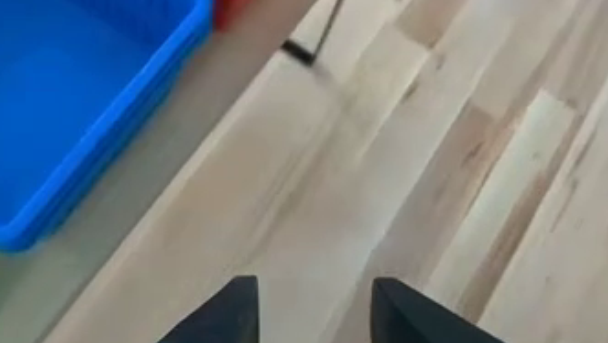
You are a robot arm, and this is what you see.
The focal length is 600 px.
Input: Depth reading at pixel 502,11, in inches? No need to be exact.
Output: Roughly 20 inches.
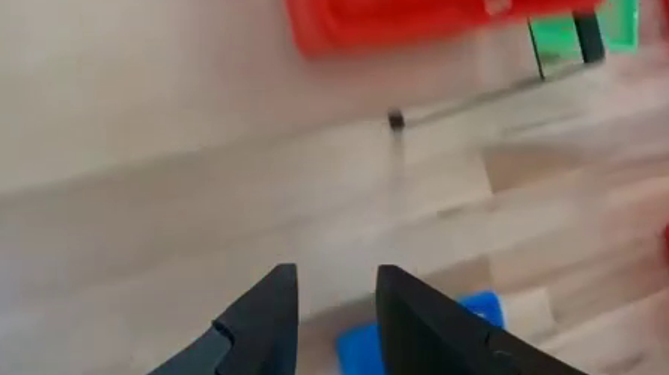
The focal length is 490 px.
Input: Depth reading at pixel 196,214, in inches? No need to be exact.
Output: Roughly 13 inches.
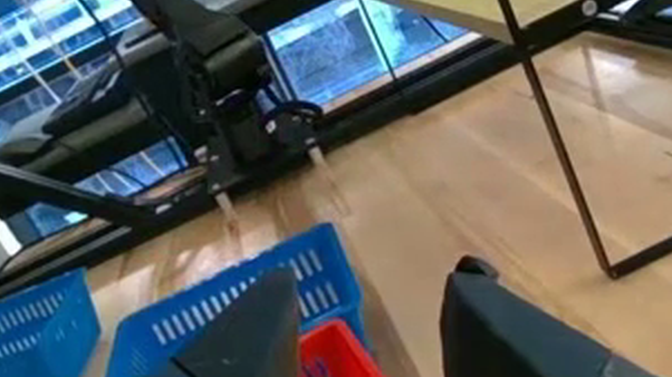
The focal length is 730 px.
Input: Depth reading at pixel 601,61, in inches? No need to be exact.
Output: Roughly 27 inches.
